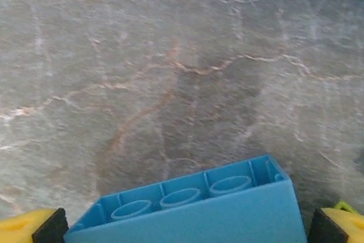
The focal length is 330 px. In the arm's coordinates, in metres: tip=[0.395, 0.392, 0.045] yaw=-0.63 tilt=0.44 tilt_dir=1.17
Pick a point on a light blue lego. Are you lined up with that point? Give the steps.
Light blue lego: at (185, 241)
Spot straight below the gripper: (189, 223)
Error right in the image ≈ 0.000 m
Error up in the image ≈ -0.001 m
Image right, in the arm's axes = (cos(yaw), sin(yaw)) = (cos(-0.63), sin(-0.63)) = (0.808, -0.589)
Image up, in the arm's axes = (-sin(yaw), cos(yaw)) = (0.589, 0.808)
Move = error right × image right + error up × image up = 0.000 × (0.808, -0.589) + (-0.001) × (0.589, 0.808) = (-0.001, -0.001) m
Goal = tip + move = (0.395, 0.392) + (-0.001, -0.001) = (0.394, 0.391) m
Length of the move = √((-0.001)² + (-0.001)²) = 0.001 m
Lined up (within 0.02 m)? 0.001 < 0.02, so yes
